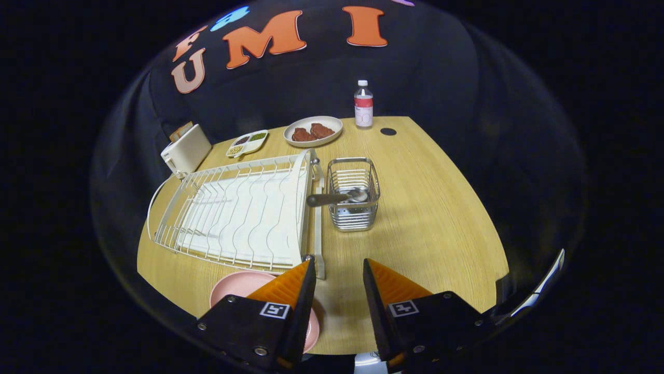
The Euclidean distance from the surface at (345, 319) to the surface at (384, 305) measures 7 in.
Of the surface at (264, 161) and the surface at (345, 319), the one in front from the camera's view is the surface at (345, 319).
The surface at (375, 291) lies at a distance from the surface at (364, 205) of about 6 in.
The distance from the camera to the surface at (364, 205) is 9 in.
